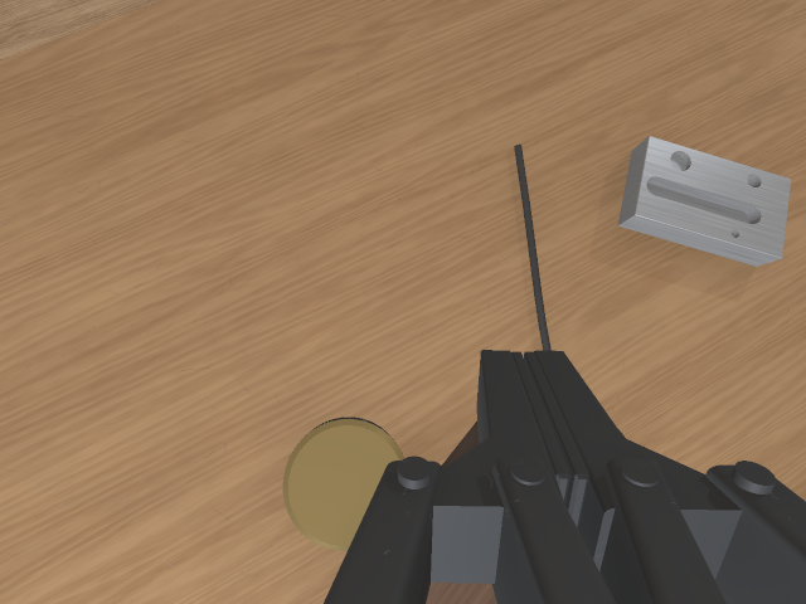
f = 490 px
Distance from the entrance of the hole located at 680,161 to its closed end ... 0.6 centimeters
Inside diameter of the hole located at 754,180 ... 1.2 centimeters
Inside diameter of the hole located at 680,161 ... 1.8 centimeters
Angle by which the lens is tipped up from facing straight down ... 12 deg
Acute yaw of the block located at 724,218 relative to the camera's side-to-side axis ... 15 deg
